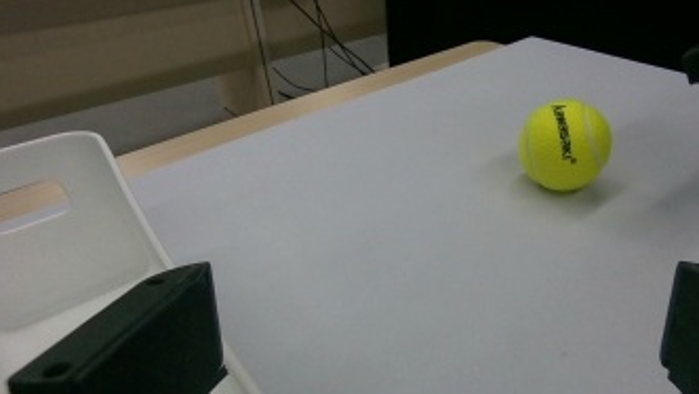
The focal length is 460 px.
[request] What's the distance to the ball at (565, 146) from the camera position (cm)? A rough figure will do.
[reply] 32 centimetres.
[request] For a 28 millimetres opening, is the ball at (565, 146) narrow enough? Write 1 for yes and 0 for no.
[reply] 0
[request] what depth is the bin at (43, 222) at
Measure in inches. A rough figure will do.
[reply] 10 inches.
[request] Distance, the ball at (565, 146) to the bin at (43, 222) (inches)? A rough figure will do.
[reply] 13 inches.
